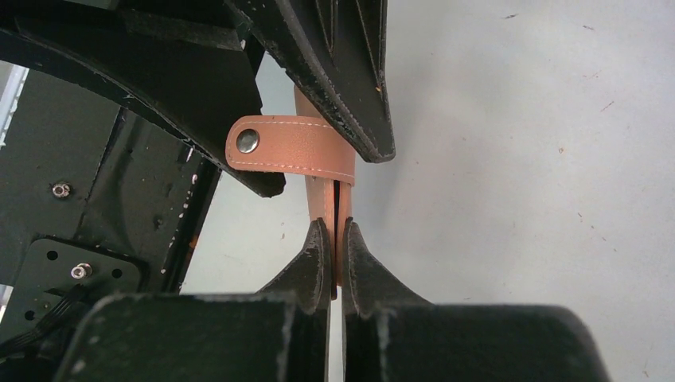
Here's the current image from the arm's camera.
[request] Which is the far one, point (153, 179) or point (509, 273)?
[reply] Point (509, 273).
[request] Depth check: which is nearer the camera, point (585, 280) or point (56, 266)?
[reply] Point (56, 266).
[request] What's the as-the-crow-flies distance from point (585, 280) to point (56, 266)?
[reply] 40.0cm.
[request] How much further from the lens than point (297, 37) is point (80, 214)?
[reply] 14.0cm.
